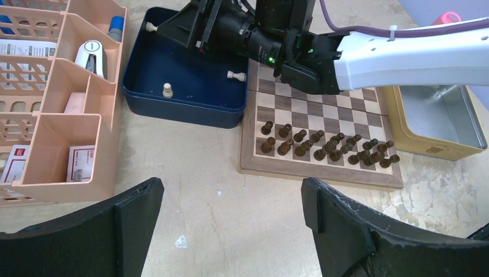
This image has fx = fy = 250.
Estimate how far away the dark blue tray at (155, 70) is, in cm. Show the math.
Actual size ≈ 19.9 cm
Edge pixels: (129, 56), (246, 82)
Size in pixels = √((246 − 129)² + (82 − 56)²) = 120 px
Depth = focal length × actual size ÷ size in pixels = 250 × 19.9 ÷ 120 = 41.5 cm
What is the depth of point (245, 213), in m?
0.370
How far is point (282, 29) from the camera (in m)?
0.317
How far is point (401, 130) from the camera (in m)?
0.452
